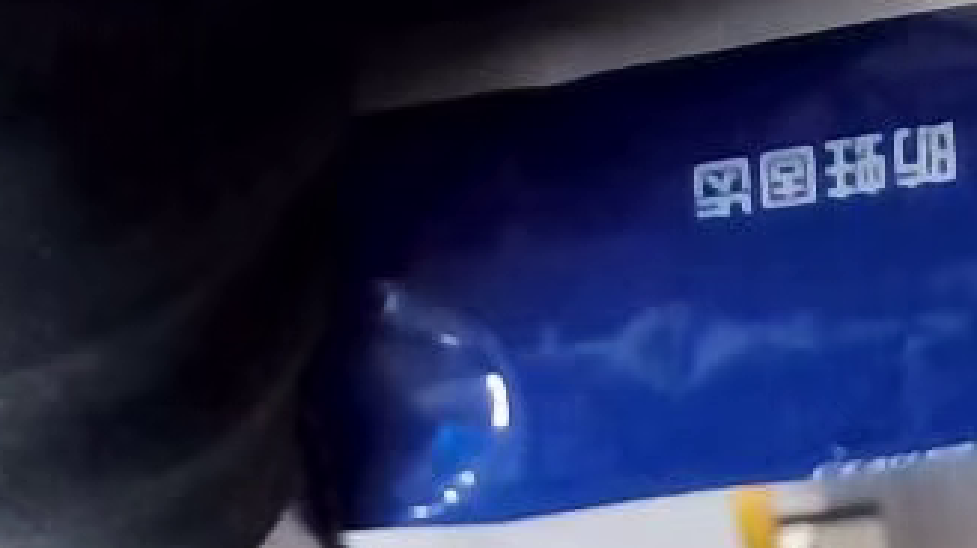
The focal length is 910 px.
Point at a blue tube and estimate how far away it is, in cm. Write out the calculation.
Position in the image: (880, 278)
Endpoints: (824, 33), (897, 453)
Span in the image = √((897 − 824)² + (453 − 33)²) = 426 px
Physical span ≈ 3.8 cm
Distance from the camera = focal length × physical span / span in the image = 910 × 3.8 / 426 = 8.1 cm
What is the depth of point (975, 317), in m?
0.08
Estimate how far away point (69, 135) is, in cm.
5.2
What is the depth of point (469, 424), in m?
0.09
